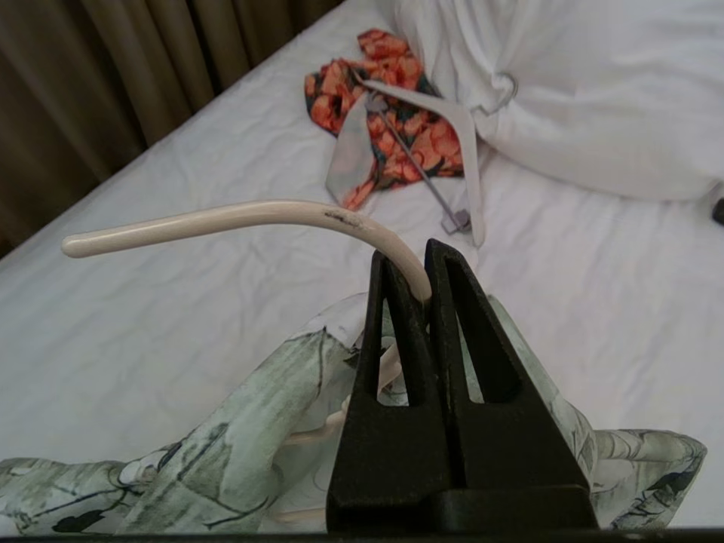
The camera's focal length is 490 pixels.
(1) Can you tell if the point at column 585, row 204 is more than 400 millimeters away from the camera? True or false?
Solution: True
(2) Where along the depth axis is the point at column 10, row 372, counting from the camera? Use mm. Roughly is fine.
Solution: About 736 millimeters
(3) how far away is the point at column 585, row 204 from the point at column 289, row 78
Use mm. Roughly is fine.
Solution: About 683 millimeters
